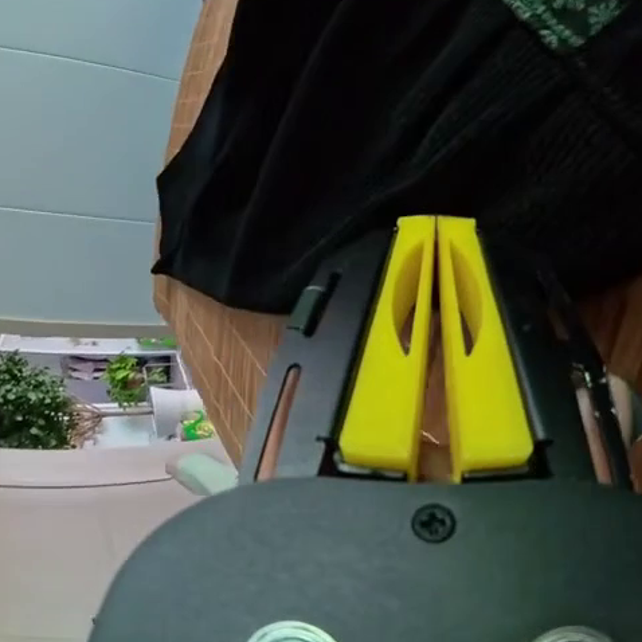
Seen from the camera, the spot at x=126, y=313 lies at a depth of 2.415 meters.
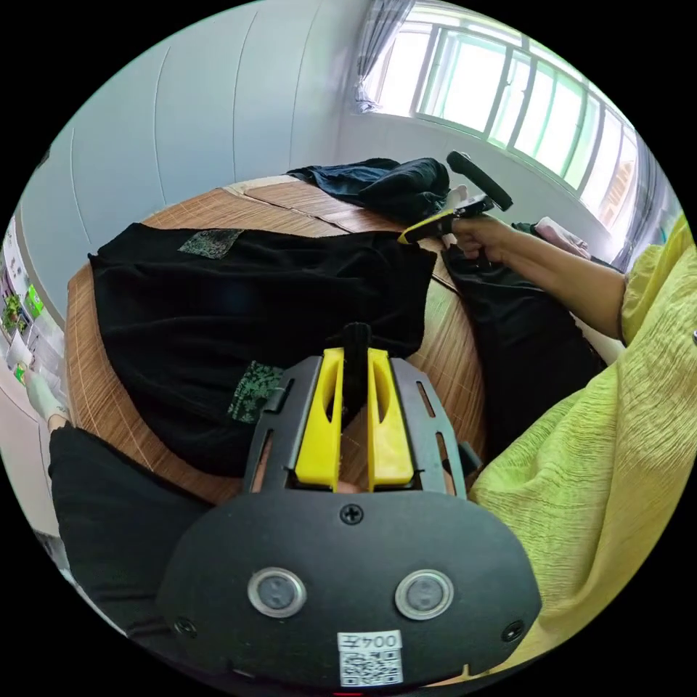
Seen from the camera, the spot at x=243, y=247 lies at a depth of 0.612 meters.
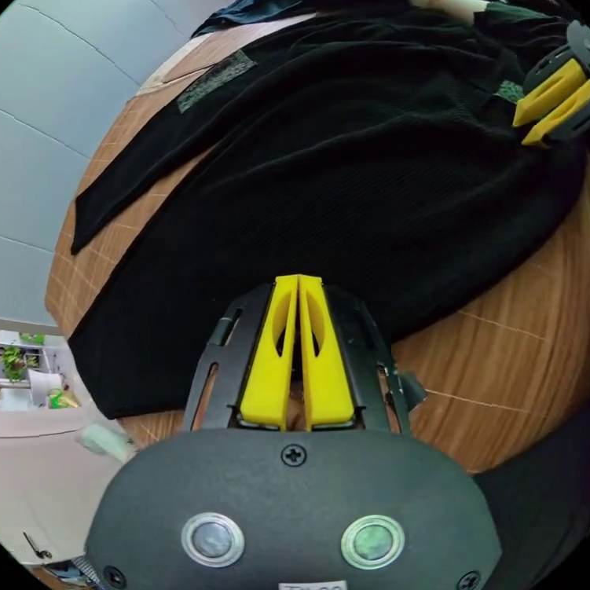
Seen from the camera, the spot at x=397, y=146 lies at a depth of 0.266 meters.
